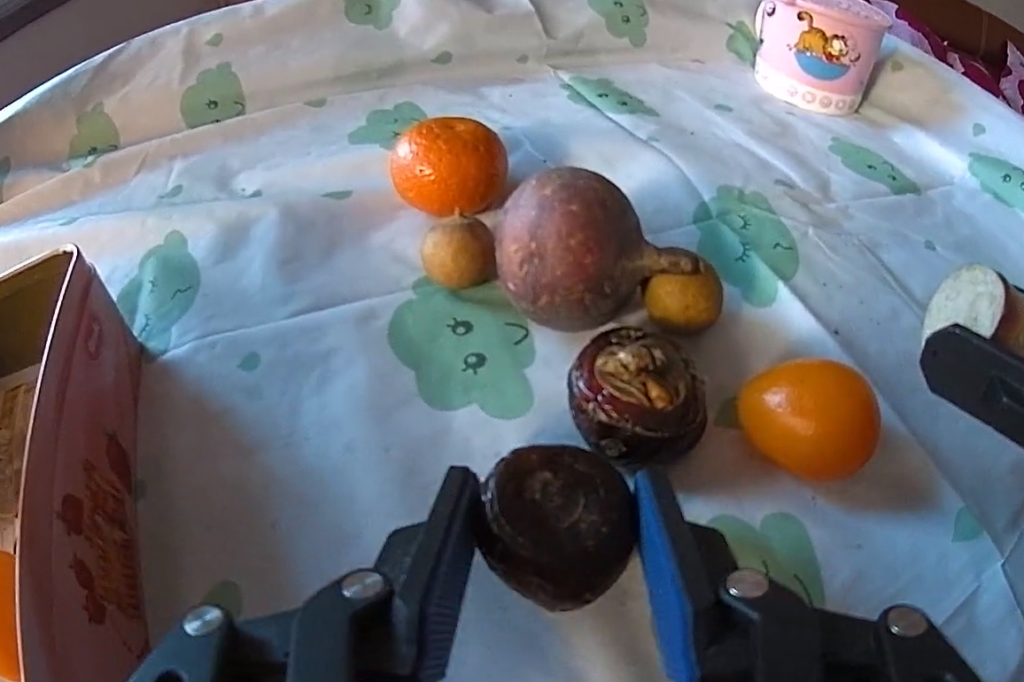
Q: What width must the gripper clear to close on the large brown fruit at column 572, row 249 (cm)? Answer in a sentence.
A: The span of the large brown fruit at column 572, row 249 from edge to edge is 4.4 cm.
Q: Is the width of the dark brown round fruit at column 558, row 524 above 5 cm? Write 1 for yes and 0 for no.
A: 0
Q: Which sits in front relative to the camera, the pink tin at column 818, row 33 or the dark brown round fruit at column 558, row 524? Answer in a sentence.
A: Looking at the pink tin at column 818, row 33 and the dark brown round fruit at column 558, row 524, the camera sits closer to the dark brown round fruit.
